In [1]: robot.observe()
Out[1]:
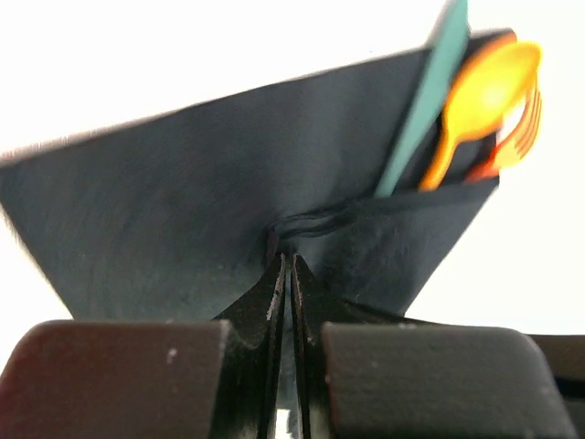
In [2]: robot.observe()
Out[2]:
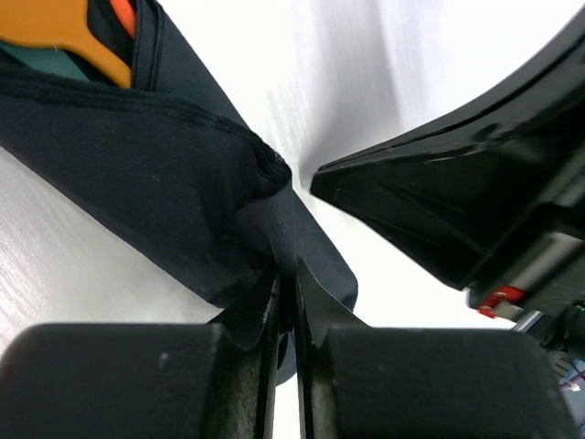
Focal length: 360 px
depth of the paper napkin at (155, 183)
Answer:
about 0.137 metres
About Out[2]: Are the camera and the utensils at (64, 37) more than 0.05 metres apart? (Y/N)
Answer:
Y
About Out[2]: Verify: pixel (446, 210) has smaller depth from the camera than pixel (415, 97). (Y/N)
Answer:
Y
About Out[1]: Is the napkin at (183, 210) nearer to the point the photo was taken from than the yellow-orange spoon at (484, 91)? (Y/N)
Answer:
Y
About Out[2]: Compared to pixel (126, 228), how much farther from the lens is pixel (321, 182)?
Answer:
about 0.028 metres
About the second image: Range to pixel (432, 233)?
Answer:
about 0.151 metres
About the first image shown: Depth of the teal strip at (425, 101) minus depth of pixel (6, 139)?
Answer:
about 0.050 metres
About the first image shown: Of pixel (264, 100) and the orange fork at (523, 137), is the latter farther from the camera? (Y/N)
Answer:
Y
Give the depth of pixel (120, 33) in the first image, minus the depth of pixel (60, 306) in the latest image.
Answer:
-0.044 metres
